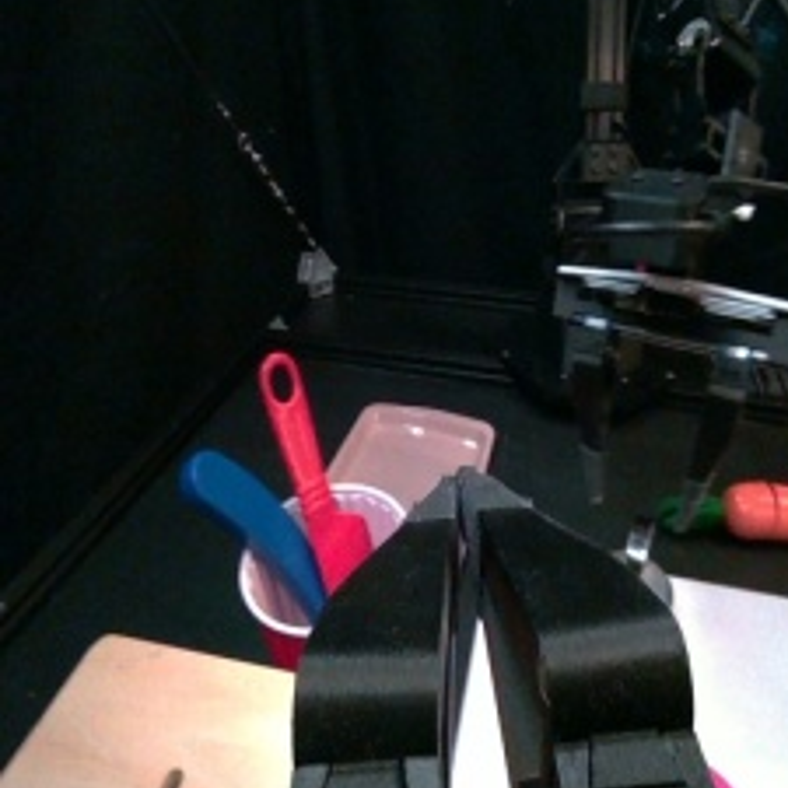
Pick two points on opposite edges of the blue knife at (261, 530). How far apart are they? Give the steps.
Real size ≈ 2.5 cm
Edge pixels: (247, 545), (282, 511)
Size in the image = √((282 − 247)² + (545 − 511)²) = 49 px
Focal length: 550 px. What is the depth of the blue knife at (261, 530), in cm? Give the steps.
Distance = focal length × real size ÷ size in the image = 550 × 2.5 ÷ 49 = 28.1 cm
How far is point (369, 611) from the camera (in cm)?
8.2
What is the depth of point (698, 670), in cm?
37.9
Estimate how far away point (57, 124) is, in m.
0.429
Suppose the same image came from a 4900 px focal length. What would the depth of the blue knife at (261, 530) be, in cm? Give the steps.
Distance = focal length × real size ÷ size in the image = 4900 × 2.5 ÷ 49 = 250.0 cm
